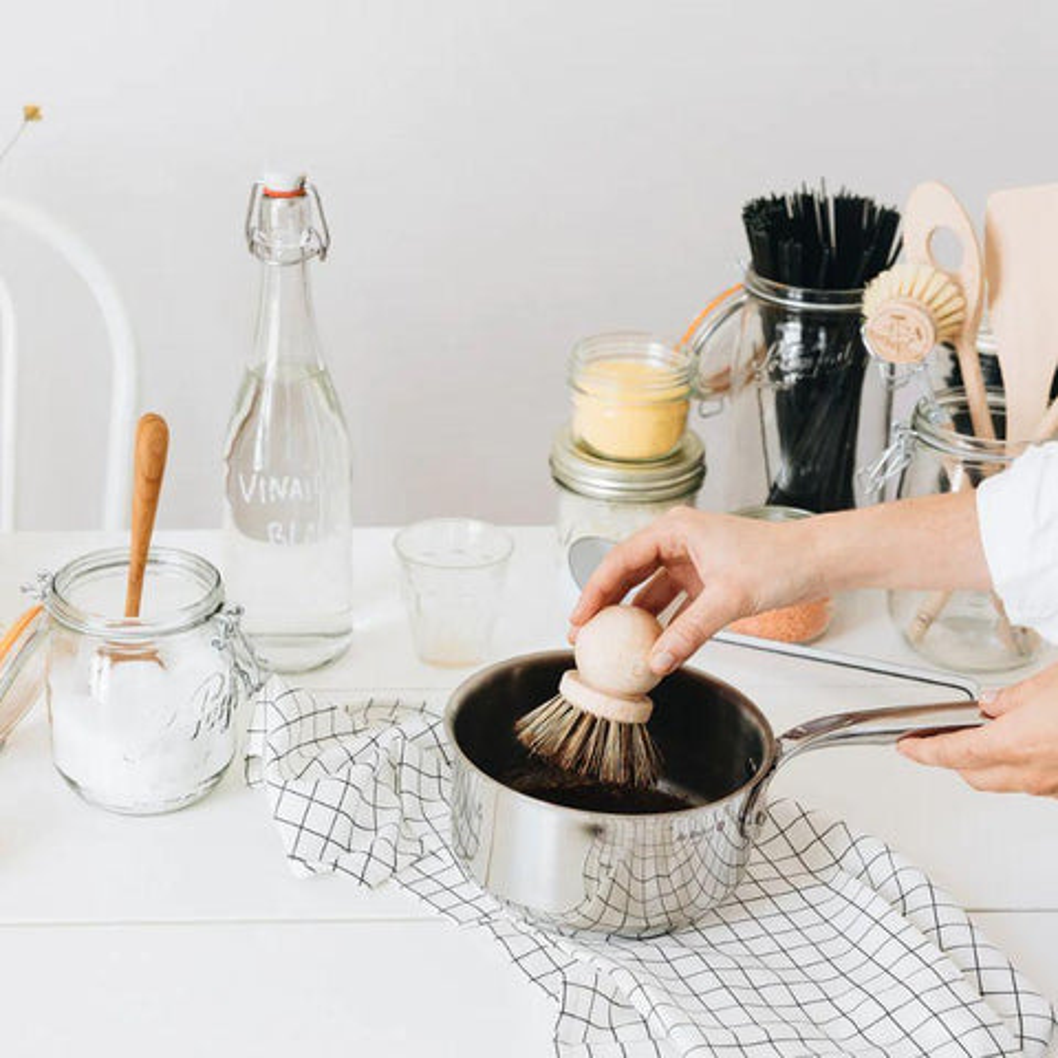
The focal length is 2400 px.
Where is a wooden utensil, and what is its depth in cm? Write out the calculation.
Pixel: (968, 276)
Edges: (929, 184), (992, 439)
Span in pixels = sqrt((992 - 929)**2 + (439 - 184)**2) = 263 px
True span ~ 16.3 cm
Distance = focal length * true span / span in pixels = 2400 * 16.3 / 263 = 148.7 cm
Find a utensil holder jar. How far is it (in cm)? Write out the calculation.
Pixel: (940, 472)
Edges: (937, 395), (968, 671)
Span in pixels = sqrt((968 - 937)**2 + (671 - 395)**2) = 278 px
True span ~ 17.6 cm
Distance = focal length * true span / span in pixels = 2400 * 17.6 / 278 = 151.9 cm
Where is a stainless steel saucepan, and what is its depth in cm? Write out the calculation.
Pixel: (635, 832)
Edges: (455, 832), (979, 721)
Span in pixels = sqrt((979 - 455)**2 + (832 - 721)**2) = 536 px
True span ~ 27.2 cm
Distance = focal length * true span / span in pixels = 2400 * 27.2 / 536 = 121.8 cm
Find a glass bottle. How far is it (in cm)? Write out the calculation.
Pixel: (287, 450)
Edges: (283, 177), (296, 671)
Span in pixels = sqrt((296 - 283)**2 + (671 - 177)**2) = 494 px
True span ~ 29.9 cm
Distance = focal length * true span / span in pixels = 2400 * 29.9 / 494 = 145.3 cm
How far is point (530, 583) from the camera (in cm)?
159.9
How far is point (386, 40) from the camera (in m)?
1.997
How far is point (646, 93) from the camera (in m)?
2.055
